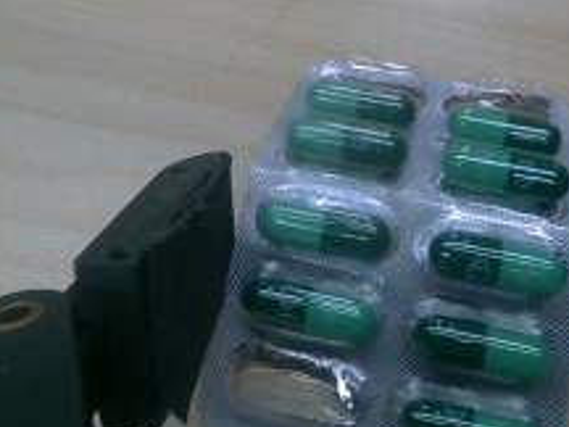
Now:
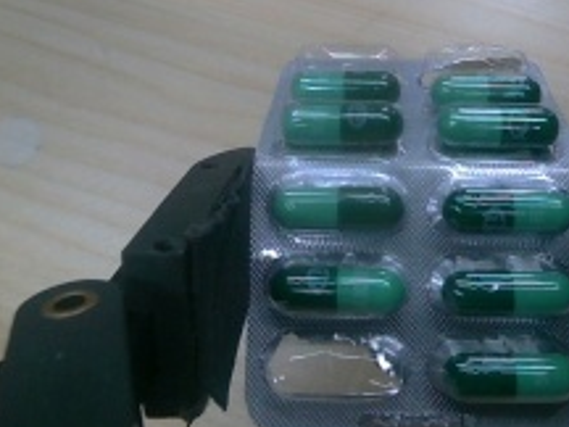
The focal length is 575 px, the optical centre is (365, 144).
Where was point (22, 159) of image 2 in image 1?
out of view
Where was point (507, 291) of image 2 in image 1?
moved
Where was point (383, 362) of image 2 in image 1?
moved
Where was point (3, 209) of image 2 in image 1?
out of view
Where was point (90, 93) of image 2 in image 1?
out of view
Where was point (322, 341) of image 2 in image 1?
moved
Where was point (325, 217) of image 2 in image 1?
moved
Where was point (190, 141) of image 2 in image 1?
[17, 224]
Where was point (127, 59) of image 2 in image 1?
out of view
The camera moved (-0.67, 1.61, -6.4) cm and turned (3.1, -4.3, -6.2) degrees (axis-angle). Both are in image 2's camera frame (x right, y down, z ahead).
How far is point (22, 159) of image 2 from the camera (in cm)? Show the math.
In image 1: out of view, so can't triangulate
Estimated depth ≈ 17.8 cm
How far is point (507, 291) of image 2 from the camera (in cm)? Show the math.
In image 1: it moved, so can't triangulate
Estimated depth ≈ 8.1 cm
